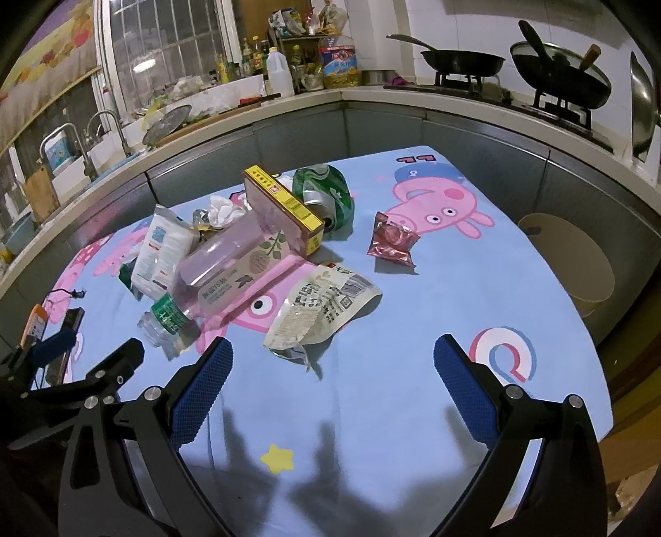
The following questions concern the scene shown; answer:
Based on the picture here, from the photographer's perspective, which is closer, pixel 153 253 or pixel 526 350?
pixel 526 350

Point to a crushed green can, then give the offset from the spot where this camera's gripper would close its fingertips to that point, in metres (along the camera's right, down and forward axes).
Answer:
(326,194), offset (-0.008, -0.123, 0.153)

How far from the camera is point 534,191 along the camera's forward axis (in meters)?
0.426

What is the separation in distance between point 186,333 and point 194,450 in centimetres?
13.2

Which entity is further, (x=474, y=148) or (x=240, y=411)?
(x=474, y=148)

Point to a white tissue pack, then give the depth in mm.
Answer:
(166, 248), 241 mm

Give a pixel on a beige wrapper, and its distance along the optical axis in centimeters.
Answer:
(318, 306), 22.5 centimeters

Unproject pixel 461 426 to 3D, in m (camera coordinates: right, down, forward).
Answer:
(0.101, 0.121, 0.152)

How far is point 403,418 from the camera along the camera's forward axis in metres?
0.168

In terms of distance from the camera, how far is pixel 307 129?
813mm

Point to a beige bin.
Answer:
(579, 264)

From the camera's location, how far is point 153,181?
0.604m

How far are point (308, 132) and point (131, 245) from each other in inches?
27.40

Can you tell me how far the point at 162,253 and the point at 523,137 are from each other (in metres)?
0.684

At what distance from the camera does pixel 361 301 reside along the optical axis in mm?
230

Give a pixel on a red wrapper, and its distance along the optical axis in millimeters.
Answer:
(390, 239), 270 millimeters

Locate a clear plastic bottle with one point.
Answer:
(214, 268)

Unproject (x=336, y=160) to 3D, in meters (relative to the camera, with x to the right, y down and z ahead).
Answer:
(0.015, -0.442, 0.951)

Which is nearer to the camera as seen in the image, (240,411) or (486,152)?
(240,411)

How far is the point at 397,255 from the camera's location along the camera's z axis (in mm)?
256

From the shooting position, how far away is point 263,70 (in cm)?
94.9

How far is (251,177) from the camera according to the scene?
26.7cm

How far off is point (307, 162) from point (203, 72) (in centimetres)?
83.0
